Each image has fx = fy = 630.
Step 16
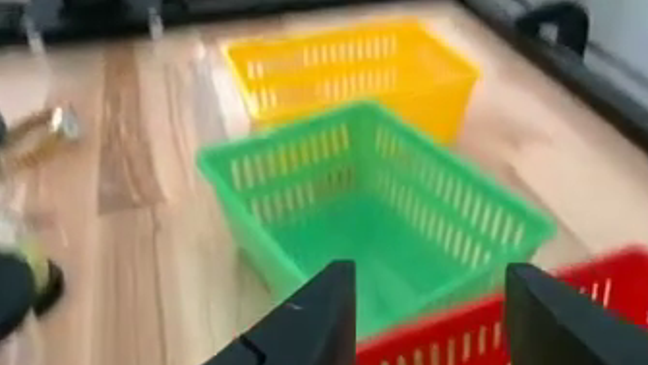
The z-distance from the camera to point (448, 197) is 12.9 in.
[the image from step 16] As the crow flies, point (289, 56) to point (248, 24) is 7.3 in.
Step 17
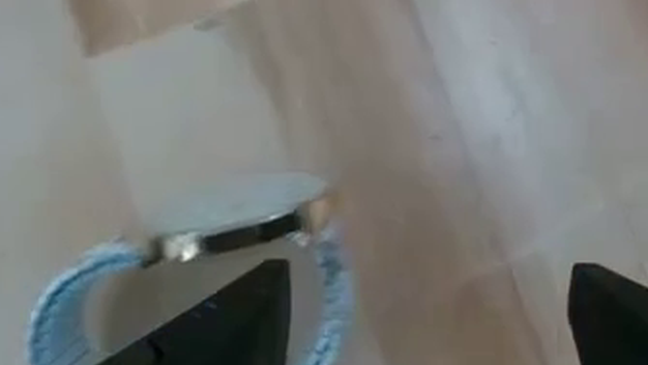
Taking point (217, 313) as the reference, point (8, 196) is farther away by 2.9 in.
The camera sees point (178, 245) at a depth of 6.0 in.
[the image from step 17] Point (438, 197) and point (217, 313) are 3.0 in apart.
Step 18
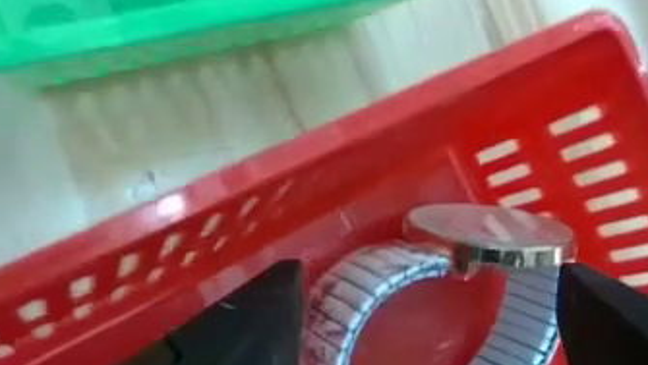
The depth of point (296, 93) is 6.4 in.
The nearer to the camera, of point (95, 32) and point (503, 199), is point (95, 32).
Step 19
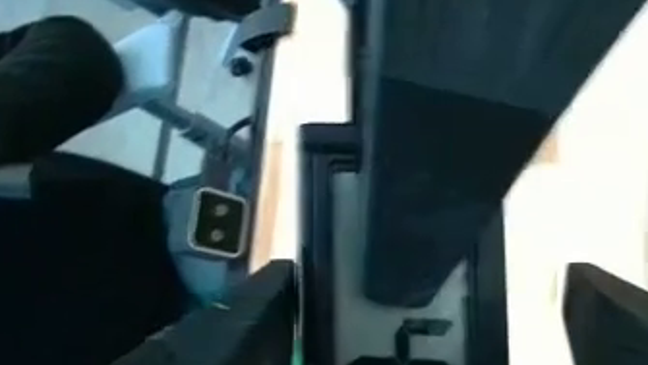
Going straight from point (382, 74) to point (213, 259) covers 14.6 in.
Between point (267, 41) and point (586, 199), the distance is 11.8 in.
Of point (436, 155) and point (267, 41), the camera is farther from point (267, 41).
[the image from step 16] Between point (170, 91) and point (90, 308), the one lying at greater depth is point (170, 91).
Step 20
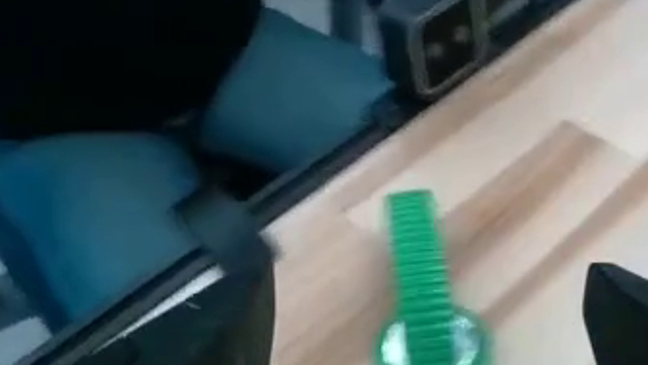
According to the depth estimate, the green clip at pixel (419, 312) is 8.3 in from the camera.
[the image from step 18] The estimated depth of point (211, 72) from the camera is 6.1 in.
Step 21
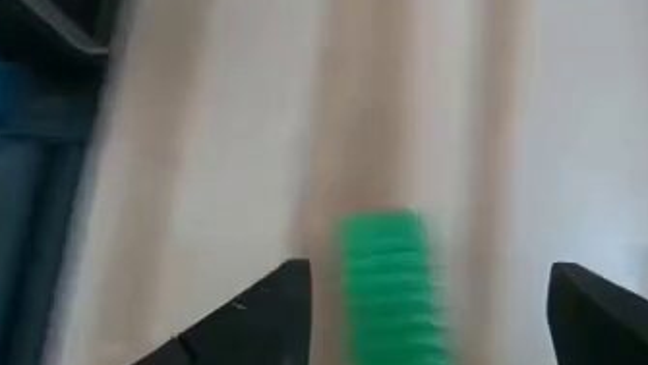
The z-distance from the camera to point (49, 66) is 6.7 in.
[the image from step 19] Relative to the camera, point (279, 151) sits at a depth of 18.5 in.
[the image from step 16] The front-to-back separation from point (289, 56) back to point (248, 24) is 6.6 in.
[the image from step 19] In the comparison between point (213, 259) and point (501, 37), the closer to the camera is point (501, 37).
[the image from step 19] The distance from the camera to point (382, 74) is 3.4 in.
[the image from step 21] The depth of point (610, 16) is 6.4 in.
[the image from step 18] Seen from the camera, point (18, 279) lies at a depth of 3.1 in.
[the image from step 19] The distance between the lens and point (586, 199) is 11.9 in.
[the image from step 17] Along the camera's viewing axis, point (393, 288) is 5.8 in out.
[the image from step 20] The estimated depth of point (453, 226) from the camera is 10.6 in.
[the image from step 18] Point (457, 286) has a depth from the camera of 6.5 in.
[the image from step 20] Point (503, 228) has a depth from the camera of 10.3 in.
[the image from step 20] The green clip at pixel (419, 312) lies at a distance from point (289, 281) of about 2.9 in.
